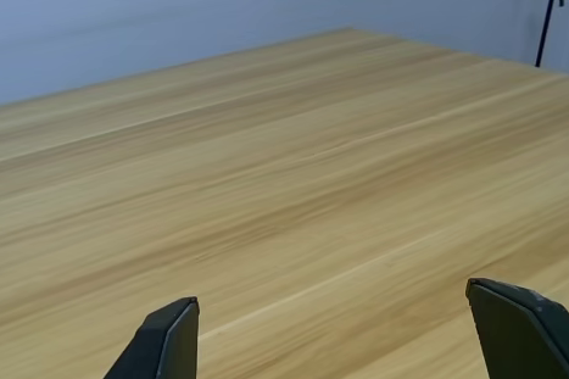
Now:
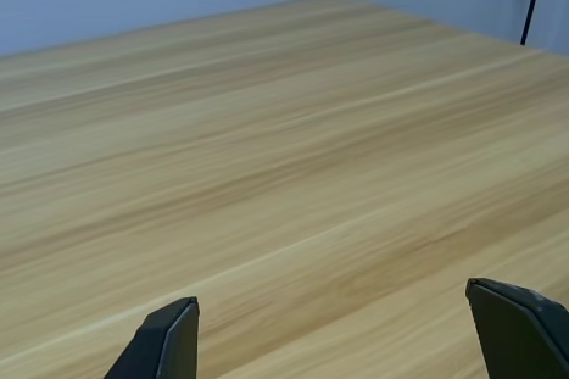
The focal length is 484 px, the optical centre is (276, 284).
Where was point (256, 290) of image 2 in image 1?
[309, 321]
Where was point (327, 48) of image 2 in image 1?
[352, 78]
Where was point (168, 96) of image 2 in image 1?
[202, 130]
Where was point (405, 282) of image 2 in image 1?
[458, 309]
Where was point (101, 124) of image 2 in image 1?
[139, 159]
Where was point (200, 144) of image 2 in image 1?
[238, 176]
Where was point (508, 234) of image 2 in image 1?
[558, 258]
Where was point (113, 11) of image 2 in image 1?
[143, 50]
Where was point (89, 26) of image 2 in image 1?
[120, 65]
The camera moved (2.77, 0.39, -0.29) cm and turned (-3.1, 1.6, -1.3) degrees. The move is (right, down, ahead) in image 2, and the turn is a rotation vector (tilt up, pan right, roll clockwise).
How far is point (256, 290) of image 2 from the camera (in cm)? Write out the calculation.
Match in image 1: (309, 321)
Lens distortion: small
With the camera's turn undone = (309, 321) rotated by (3.1, -1.6, 1.3) degrees = (295, 295)
Disparity in x = 295 − 256 = 39 px
Pixels from centre = 295 − 276 = 19 px
Depth = (focal length × move right − pixels from centre × move ahead) / disparity = (484 × 2.77 − 19 × (-0.29)) / 39 = (1340.68 − (-5.51)) / 39 = 1346.19 / 39 = 34.5 cm
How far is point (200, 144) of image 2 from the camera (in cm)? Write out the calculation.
Match in image 1: (238, 176)
Lens distortion: small
With the camera's turn undone = (238, 176) rotated by (3.1, -1.6, 1.3) degrees = (227, 147)
Disparity in x = 227 − 200 = 27 px
Pixels from centre = 227 − 276 = -49 px
Depth = (focal length × move right − pixels from centre × move ahead) / disparity = (484 × 2.77 − (-49) × (-0.29)) / 27 = (1340.68 − 14.21) / 27 = 1326.47 / 27 = 49.1 cm
